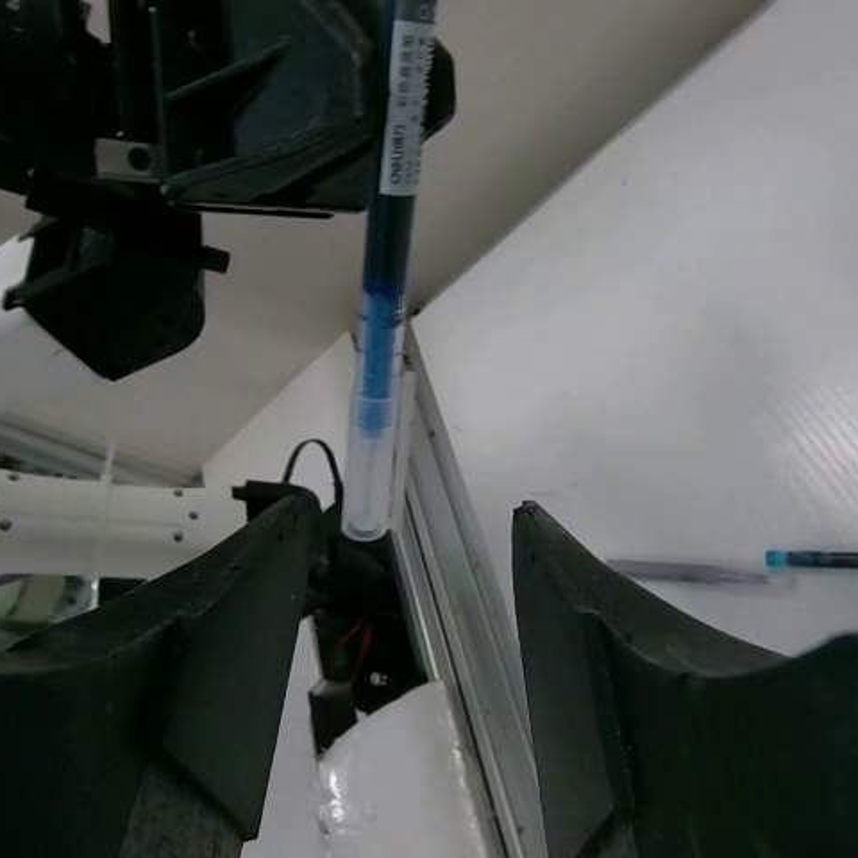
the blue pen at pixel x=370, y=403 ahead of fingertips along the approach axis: 1.0 inches
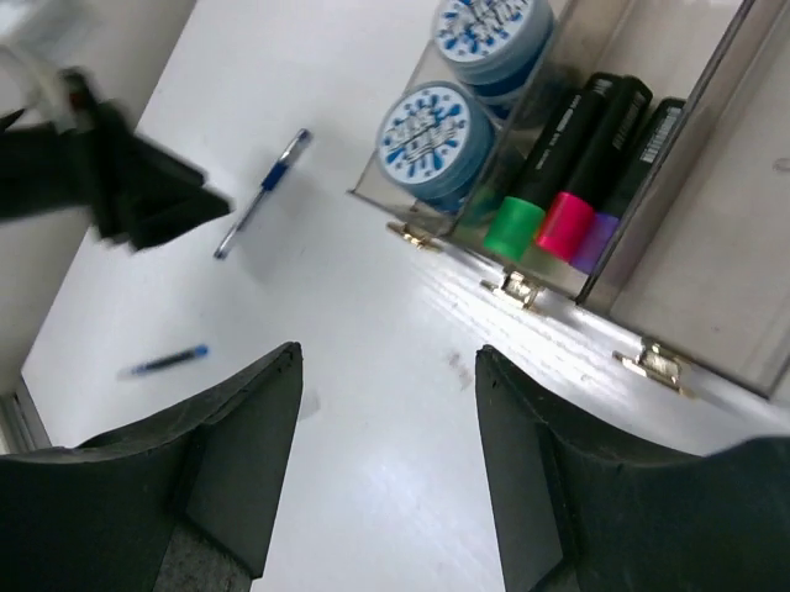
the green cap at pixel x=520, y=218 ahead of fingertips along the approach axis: 4.9 inches
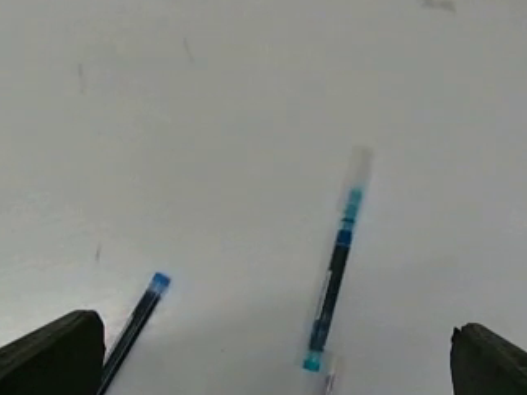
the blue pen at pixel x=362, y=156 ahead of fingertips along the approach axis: 8.8 inches
